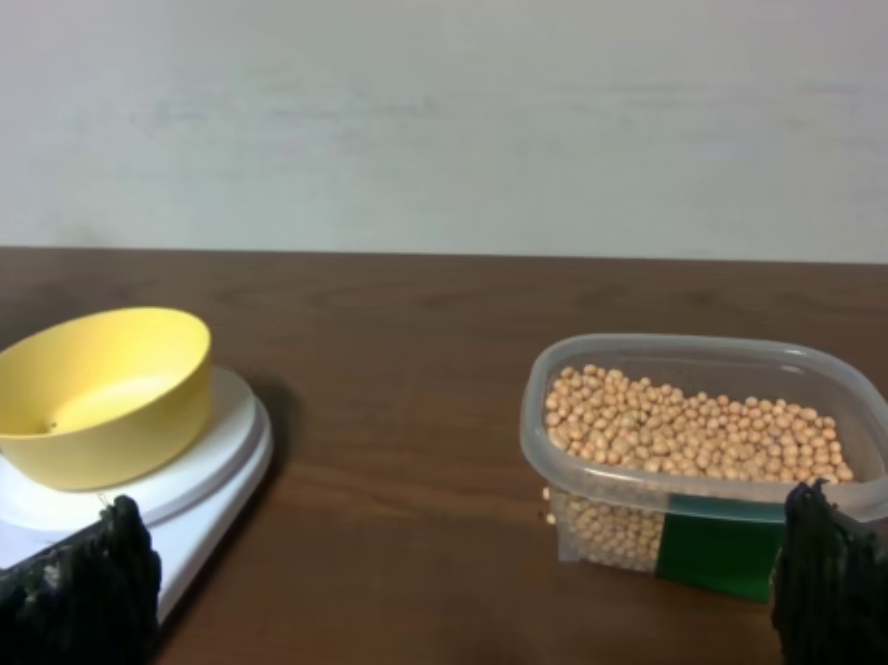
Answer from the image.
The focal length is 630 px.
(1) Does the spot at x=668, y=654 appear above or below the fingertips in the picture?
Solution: below
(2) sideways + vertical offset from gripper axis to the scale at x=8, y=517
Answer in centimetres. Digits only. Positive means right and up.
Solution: -22.5, -13.7
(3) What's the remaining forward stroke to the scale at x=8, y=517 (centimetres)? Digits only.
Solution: 17.3
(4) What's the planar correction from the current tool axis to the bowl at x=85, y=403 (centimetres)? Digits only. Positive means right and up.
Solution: -21.3, -10.8
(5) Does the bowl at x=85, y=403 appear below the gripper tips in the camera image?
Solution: no
